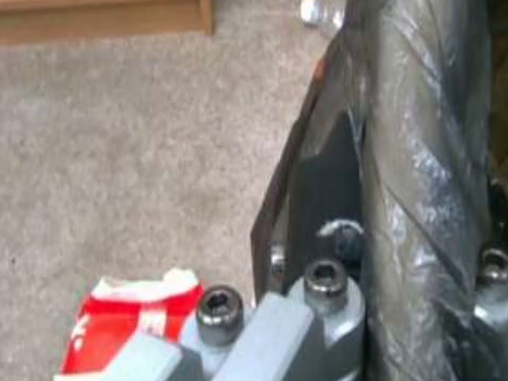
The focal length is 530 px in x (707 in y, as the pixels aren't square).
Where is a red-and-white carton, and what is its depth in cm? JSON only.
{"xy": [129, 310], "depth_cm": 50.4}
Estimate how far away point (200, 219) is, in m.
0.608
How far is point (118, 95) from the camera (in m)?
0.721
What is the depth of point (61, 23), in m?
0.771
